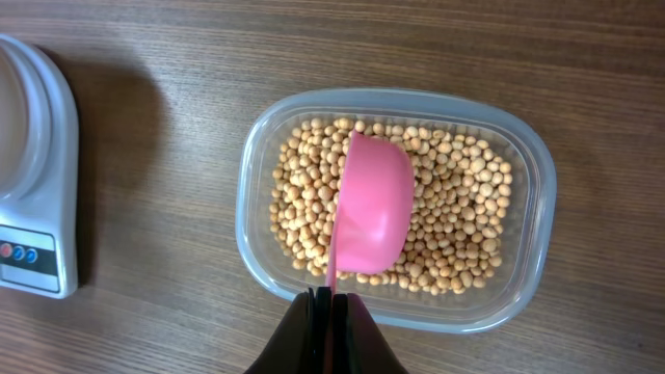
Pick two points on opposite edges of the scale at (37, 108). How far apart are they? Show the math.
Physical span ≈ 20.9 cm
Opposite edges: (38, 50), (38, 293)
Apparent span = 293 − 50 = 243 px
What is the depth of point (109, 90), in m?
0.286
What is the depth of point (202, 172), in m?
0.273
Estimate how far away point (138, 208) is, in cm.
28.9
